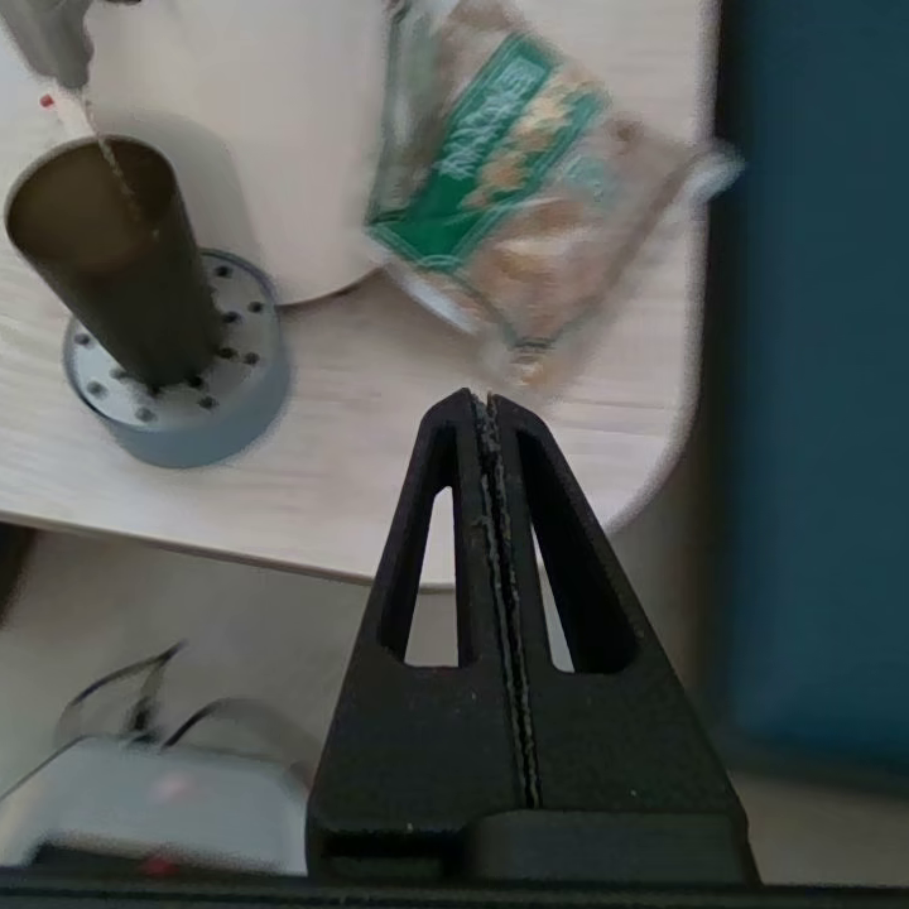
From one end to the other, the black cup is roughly 12.1 cm.
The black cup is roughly 7.1 cm across.
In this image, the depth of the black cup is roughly 35.5 cm.
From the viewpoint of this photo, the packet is 45.0 cm away.
